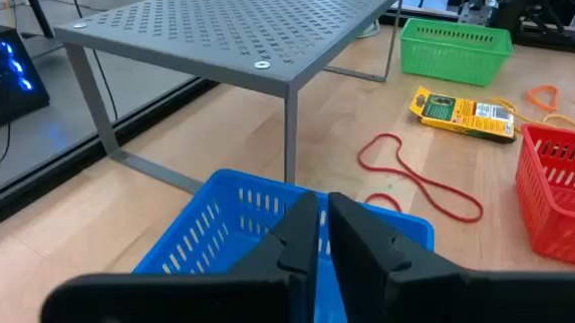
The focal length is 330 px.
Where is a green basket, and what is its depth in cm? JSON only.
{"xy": [450, 51], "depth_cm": 45.6}
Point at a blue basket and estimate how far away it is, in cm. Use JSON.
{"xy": [232, 212], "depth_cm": 24.5}
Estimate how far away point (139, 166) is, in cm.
32.9
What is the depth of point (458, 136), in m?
0.372
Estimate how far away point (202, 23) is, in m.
0.263
